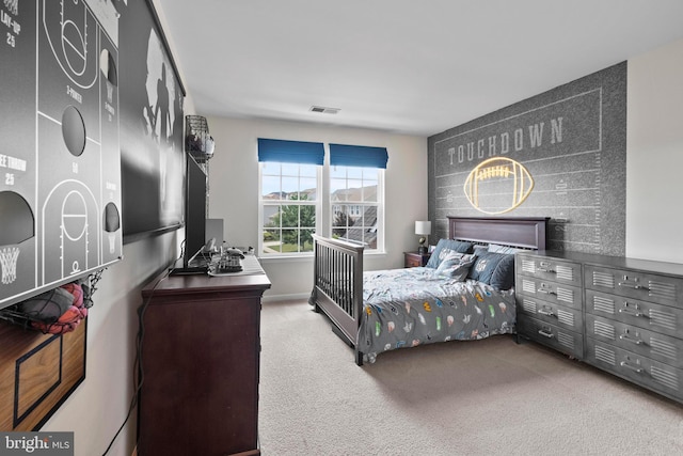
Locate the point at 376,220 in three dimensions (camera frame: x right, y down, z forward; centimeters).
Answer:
(55, -12, 511)

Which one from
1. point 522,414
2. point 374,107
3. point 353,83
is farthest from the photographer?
point 374,107

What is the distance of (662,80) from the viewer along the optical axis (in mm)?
2494

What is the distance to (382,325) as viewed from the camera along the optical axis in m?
2.62

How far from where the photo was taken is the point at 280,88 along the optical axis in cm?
329

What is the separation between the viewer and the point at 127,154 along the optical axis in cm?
121

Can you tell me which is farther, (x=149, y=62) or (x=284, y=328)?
(x=284, y=328)

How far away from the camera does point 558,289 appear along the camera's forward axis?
2736mm

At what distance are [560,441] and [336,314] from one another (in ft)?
6.31

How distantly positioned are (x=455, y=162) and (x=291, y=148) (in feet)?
7.68

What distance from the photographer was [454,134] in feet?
15.4

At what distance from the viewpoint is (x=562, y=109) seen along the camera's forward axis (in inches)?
126

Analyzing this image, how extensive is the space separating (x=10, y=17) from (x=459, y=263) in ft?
12.0

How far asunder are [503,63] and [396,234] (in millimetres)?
2865

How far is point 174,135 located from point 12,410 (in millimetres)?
1942

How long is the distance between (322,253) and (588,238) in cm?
266

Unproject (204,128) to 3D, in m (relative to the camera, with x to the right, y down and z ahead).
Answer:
(-1.42, -1.02, 3.35)

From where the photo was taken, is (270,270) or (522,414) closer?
(522,414)

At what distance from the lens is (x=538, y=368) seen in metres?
2.55

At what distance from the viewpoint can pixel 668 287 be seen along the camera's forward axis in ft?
6.73

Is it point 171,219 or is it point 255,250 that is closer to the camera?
point 171,219

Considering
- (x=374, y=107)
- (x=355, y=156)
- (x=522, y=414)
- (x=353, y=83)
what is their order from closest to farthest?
(x=522, y=414), (x=353, y=83), (x=374, y=107), (x=355, y=156)

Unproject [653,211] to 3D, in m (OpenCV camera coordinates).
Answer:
(2.45, -0.13, 2.55)
